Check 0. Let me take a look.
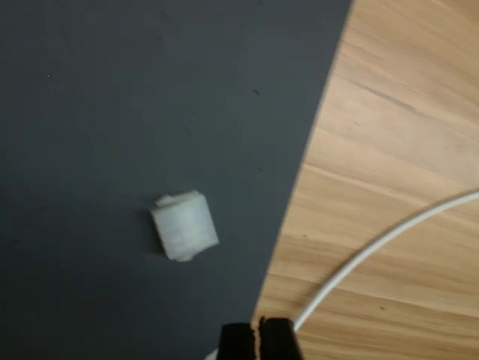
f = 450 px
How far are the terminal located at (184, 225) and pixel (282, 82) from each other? 89 mm.
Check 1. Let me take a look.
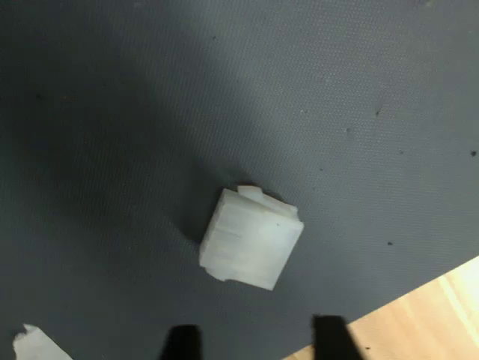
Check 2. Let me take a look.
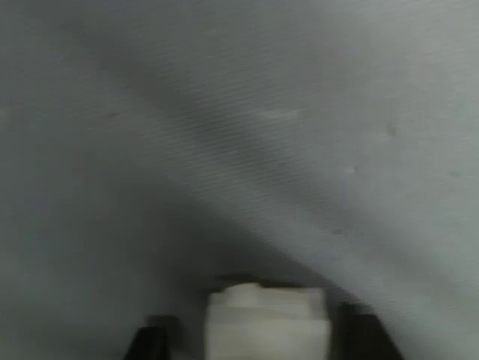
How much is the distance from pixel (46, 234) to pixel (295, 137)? 57 mm.
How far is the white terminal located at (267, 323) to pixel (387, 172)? 40 mm.
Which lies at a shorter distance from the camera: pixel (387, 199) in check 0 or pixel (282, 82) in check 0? Pixel (282, 82) in check 0.
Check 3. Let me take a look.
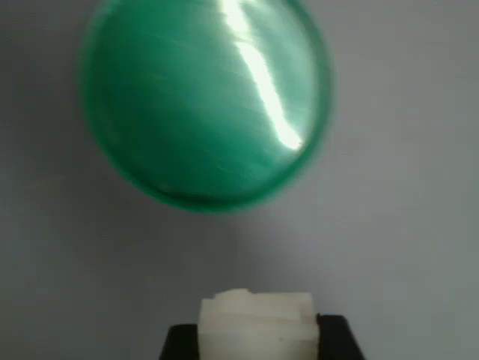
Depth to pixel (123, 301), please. 192 mm.
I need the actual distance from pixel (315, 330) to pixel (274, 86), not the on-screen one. 98 mm.
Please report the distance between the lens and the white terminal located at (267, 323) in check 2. 95 mm.
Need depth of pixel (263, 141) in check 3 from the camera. 175 mm.
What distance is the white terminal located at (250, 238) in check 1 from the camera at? 138 mm.
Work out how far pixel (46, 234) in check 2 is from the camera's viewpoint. 99 mm.
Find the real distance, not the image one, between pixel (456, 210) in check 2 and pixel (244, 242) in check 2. 44 mm.
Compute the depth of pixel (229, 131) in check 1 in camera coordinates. 134 mm.
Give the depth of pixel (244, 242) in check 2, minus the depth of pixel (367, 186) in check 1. -48 mm.
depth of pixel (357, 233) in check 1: 153 mm.
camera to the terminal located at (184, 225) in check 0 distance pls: 212 mm.
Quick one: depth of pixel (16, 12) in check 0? 180 mm.
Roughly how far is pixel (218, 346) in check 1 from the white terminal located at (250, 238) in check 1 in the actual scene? 53 mm.
